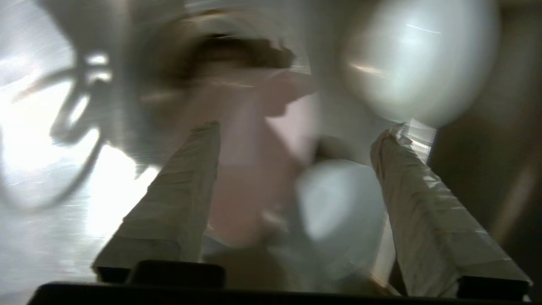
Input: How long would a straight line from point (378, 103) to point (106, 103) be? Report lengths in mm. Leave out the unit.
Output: 242
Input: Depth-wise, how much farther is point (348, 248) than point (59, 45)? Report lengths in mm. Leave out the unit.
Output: 188
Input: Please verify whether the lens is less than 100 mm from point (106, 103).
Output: no
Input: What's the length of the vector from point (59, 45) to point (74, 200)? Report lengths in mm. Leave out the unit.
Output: 104
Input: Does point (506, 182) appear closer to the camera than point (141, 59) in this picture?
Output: no
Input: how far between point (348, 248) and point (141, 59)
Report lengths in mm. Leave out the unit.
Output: 310
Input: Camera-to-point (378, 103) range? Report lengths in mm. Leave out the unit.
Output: 279
